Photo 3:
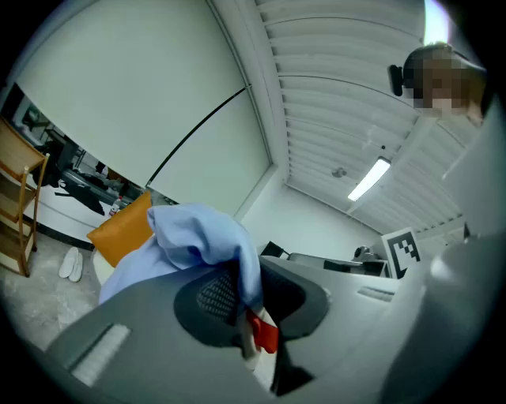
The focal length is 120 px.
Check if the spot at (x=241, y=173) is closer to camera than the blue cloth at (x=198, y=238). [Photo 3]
no

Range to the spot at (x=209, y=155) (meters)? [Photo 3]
1.41 metres

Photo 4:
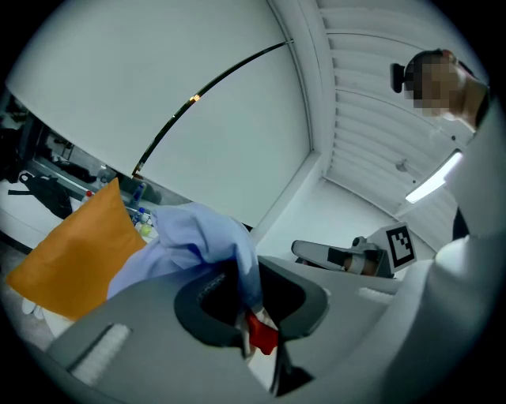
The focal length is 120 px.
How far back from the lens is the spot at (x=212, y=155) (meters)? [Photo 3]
1.44 metres

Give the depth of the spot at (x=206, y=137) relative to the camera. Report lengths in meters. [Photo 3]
1.25 metres

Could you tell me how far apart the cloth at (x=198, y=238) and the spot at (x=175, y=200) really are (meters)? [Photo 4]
1.75 metres

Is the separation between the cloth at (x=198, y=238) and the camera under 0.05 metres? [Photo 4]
no

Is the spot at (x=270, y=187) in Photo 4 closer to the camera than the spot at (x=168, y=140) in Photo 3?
no

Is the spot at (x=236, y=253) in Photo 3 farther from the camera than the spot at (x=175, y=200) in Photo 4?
no

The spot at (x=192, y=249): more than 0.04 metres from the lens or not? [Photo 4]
yes

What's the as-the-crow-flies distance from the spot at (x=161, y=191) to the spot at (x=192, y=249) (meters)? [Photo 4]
1.66 metres

